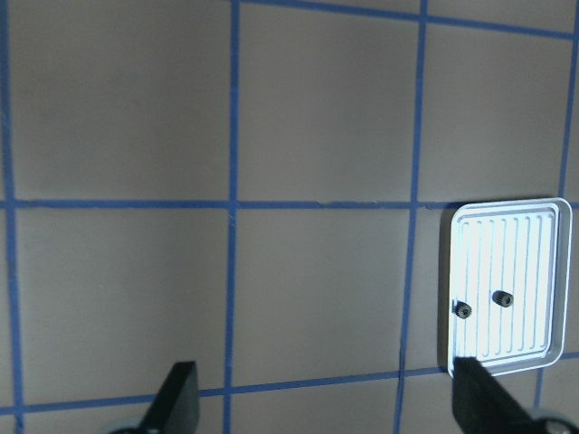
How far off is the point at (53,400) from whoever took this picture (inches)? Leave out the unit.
19.2

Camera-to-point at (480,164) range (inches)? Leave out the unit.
22.5

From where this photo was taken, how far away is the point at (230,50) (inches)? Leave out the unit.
18.9

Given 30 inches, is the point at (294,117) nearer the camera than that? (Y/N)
Y

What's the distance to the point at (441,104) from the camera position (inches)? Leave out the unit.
21.5

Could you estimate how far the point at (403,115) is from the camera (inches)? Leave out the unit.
21.1

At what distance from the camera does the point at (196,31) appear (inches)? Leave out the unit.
18.4

